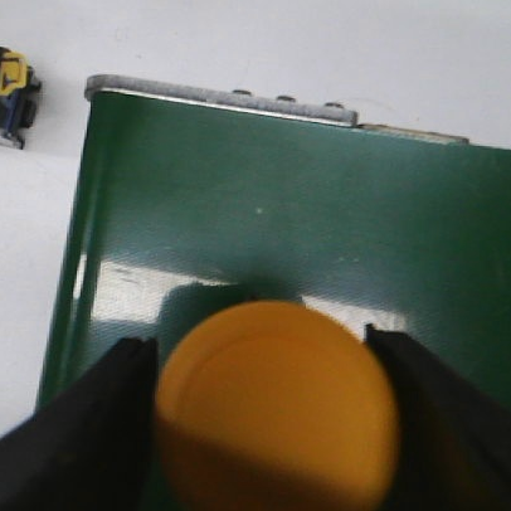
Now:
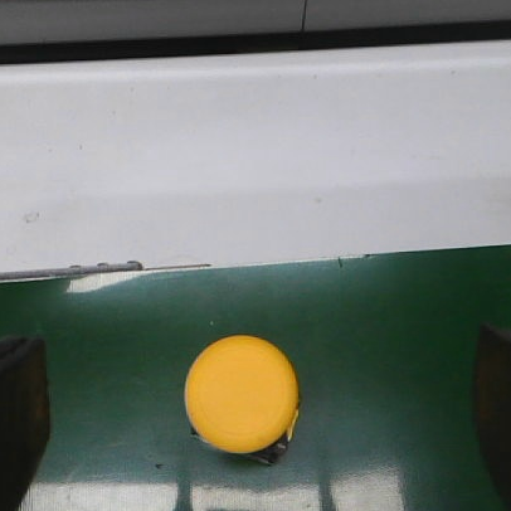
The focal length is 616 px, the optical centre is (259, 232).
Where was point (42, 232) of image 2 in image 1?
[169, 16]
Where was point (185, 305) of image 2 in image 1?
[414, 197]
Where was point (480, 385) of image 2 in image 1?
on the gripper
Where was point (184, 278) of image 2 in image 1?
[420, 153]
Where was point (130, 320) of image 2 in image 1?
[322, 202]
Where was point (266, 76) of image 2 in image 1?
out of view
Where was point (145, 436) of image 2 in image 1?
hidden
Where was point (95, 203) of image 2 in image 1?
out of view
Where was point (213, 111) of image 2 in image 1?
out of view
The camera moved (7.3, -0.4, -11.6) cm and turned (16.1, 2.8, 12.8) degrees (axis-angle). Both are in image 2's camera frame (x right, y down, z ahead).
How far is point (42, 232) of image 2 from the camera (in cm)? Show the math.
In image 1: (169, 16)
Lens distortion: small
With the camera's turn undone = (169, 16) rotated by (-16.1, -2.8, -12.8) degrees = (118, 222)
Disparity in x = 118 - 42 = 76 px
Pixels from centre = 118 - 259 = -141 px
Depth = (focal length * move right - pixels from centre * move ahead) / disparity = (616 * 7.3 - (-141) * (-11.6)) / 76 = (4496.8 - 1635.6) / 76 = 2861.2 / 76 = 37.6 cm
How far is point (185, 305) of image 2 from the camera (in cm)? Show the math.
In image 1: (414, 197)
Lens distortion: small
With the camera's turn undone = (414, 197) rotated by (-16.1, -2.8, -12.8) degrees = (392, 340)
Disparity in x = 392 - 185 = 207 px
Pixels from centre = 392 - 259 = 133 px
Depth = (focal length * move right - pixels from centre * move ahead) / disparity = (616 * 7.3 - 133 * (-11.6)) / 207 = (4496.8 - (-1542.8)) / 207 = 6039.6 / 207 = 29.2 cm
